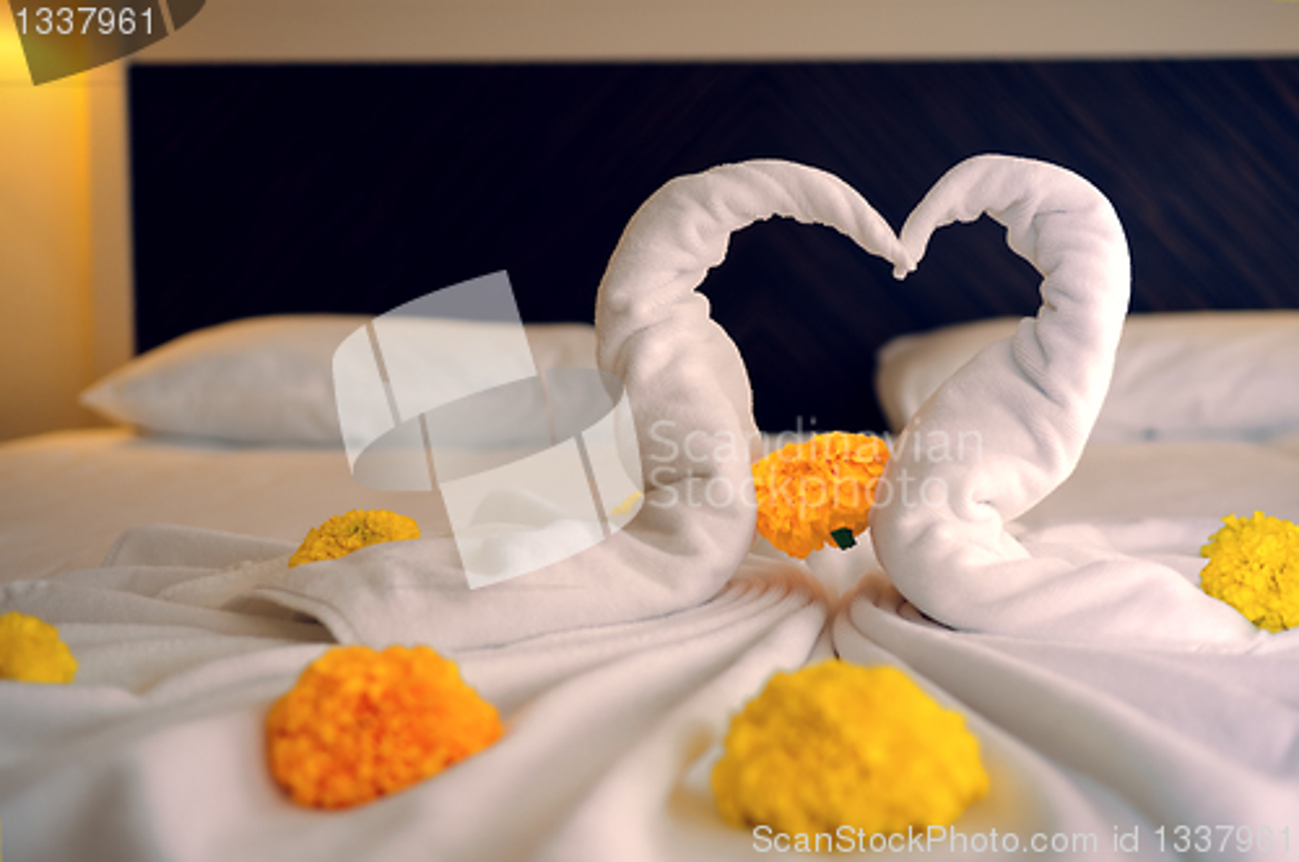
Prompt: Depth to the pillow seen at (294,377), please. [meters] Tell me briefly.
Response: Maybe 1.64 m.

